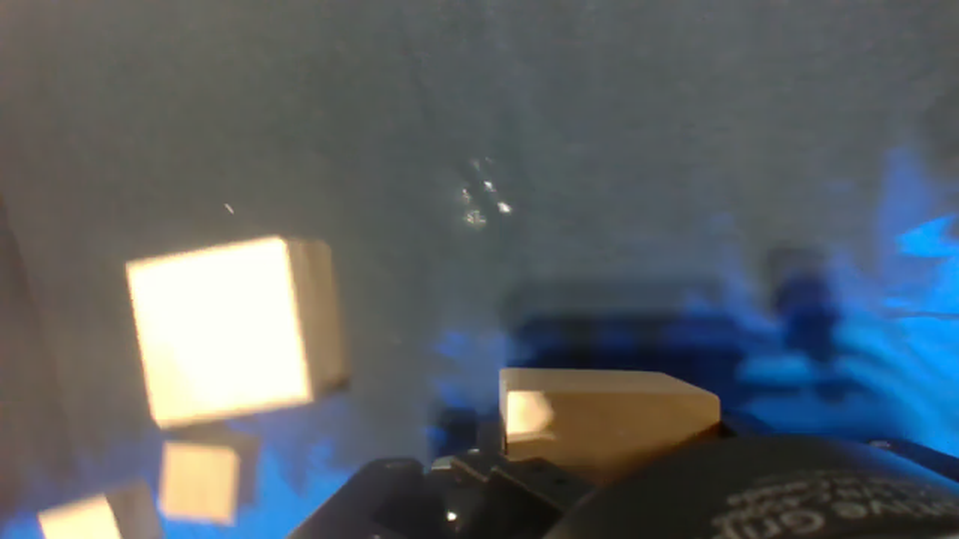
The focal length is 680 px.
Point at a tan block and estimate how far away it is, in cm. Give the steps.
Pixel: (207, 476)
Opposite edges: (163, 472), (255, 481)
Size in the image = sqrt((255 - 163)^2 + (481 - 472)^2) = 92 px
Physical size ≈ 3.8 cm
Depth = focal length * physical size / size in the image = 680 * 3.8 / 92 = 28.1 cm
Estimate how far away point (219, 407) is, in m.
0.245
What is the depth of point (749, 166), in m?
0.297
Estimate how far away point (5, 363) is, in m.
0.304
